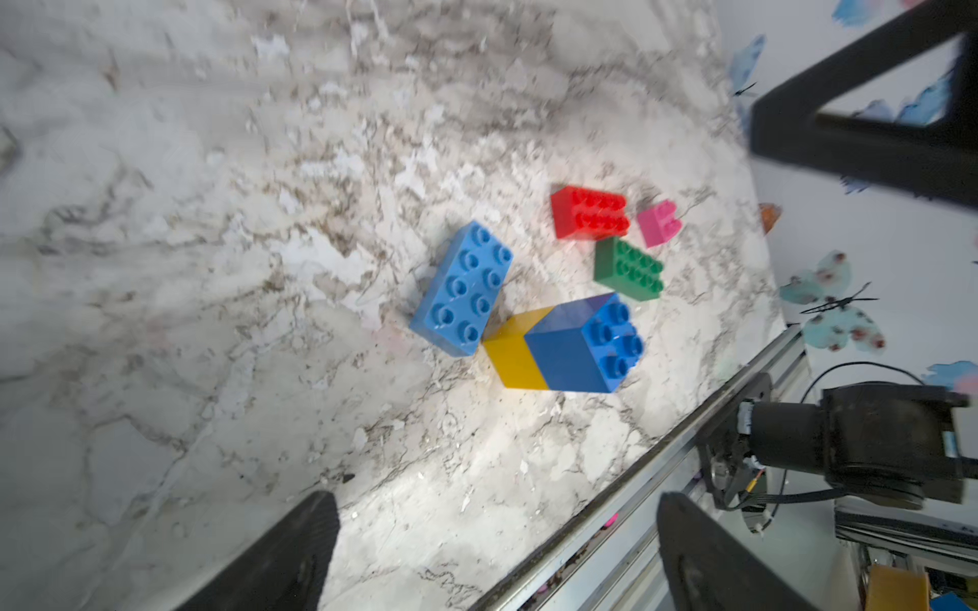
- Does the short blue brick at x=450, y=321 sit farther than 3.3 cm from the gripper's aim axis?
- no
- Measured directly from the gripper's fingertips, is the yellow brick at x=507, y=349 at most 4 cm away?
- no
